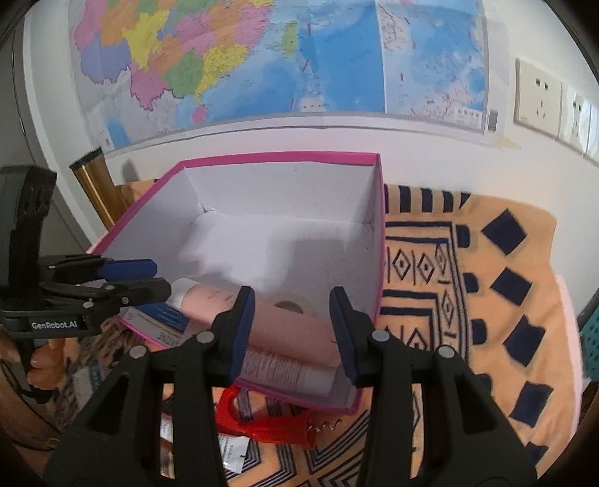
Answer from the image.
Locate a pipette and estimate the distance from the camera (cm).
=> I can't spot any pipette.
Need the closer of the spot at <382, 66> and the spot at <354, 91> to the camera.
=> Out of the spot at <382, 66> and the spot at <354, 91>, closest to the camera is the spot at <382, 66>.
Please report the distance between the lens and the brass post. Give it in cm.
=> Judging by eye, the brass post is 33.8 cm from the camera.
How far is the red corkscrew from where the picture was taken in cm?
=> The camera's distance to the red corkscrew comes out to 13.4 cm.
